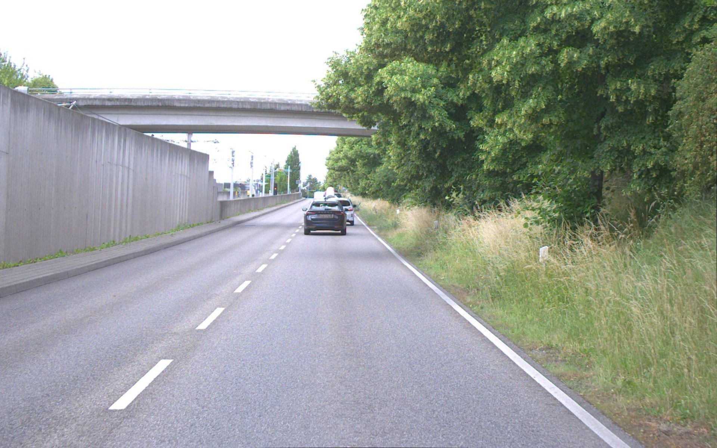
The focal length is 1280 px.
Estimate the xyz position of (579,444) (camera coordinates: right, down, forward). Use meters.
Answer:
(1.45, 1.46, 8.34)

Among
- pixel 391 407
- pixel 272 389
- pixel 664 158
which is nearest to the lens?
pixel 391 407

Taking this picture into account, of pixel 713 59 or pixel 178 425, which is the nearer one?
pixel 178 425

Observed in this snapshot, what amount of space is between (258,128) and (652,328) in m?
56.9

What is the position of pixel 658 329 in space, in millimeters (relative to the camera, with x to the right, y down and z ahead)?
(2996, 1081, 12675)

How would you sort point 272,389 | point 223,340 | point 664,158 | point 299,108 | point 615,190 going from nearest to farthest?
point 272,389 → point 223,340 → point 664,158 → point 615,190 → point 299,108

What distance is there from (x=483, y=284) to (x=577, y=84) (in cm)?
402

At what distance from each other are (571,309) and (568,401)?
611 cm

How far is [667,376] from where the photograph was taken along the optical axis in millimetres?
11229

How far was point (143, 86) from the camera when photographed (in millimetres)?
65427

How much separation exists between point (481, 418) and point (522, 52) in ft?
37.1

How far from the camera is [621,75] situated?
63.6ft

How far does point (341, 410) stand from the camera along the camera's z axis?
9538mm

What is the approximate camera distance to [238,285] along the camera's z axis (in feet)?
76.0

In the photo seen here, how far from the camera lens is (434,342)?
1428 cm

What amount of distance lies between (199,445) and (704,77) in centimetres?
1112

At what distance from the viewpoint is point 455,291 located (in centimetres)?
2234

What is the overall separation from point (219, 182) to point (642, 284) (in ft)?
161

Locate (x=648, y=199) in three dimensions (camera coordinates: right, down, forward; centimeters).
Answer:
(514, -34, 2252)

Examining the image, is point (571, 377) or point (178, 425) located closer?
point (178, 425)

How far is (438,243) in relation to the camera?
113ft

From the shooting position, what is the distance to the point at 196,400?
32.2ft

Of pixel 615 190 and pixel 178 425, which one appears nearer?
pixel 178 425
